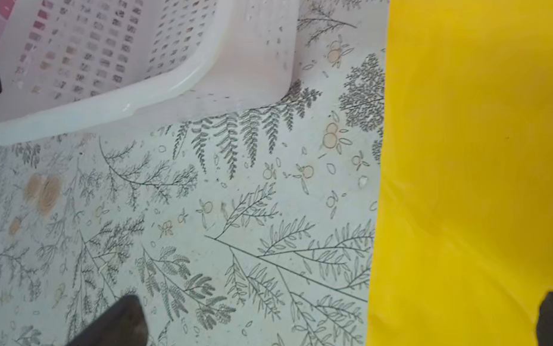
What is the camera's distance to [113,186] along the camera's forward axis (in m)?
0.397

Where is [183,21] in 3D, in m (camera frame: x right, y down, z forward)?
(-0.092, -0.144, 0.403)

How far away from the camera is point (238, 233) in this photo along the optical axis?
29.3 cm

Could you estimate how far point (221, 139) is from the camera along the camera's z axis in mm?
326

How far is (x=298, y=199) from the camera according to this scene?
0.878ft

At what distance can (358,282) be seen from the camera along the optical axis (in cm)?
23.0

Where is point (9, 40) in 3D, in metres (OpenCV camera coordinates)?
(-0.218, -0.106, 0.360)

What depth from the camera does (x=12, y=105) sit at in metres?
0.351

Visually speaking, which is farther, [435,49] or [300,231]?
[300,231]

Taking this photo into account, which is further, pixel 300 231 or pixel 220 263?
pixel 220 263

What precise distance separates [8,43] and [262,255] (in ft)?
0.895

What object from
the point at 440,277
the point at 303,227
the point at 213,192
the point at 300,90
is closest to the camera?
the point at 440,277

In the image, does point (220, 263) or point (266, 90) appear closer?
point (266, 90)

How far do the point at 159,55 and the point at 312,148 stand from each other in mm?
217

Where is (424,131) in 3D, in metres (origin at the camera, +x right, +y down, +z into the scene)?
(0.086, -0.022, 0.222)

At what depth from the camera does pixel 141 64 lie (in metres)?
0.423

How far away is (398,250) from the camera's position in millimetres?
219

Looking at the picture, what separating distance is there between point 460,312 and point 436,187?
0.057 meters

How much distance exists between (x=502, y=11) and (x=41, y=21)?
0.385 metres

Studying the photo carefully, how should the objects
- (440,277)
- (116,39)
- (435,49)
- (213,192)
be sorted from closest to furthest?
(440,277) → (435,49) → (213,192) → (116,39)

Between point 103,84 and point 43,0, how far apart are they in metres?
0.086

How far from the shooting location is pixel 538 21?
192 millimetres

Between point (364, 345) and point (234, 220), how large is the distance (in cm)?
11.8
